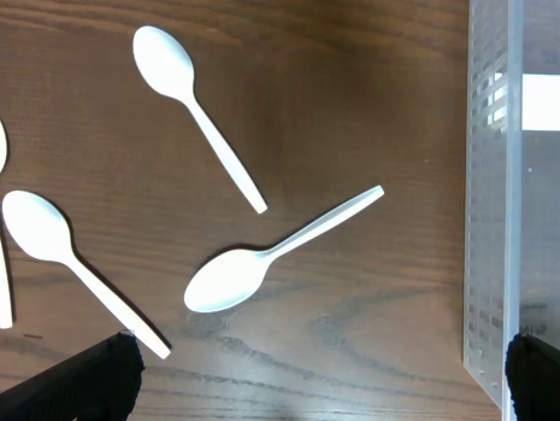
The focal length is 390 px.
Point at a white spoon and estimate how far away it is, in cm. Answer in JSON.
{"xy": [36, 223], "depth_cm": 28.9}
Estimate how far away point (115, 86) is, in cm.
29.4
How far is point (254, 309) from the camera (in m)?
0.298
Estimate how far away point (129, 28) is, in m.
0.296
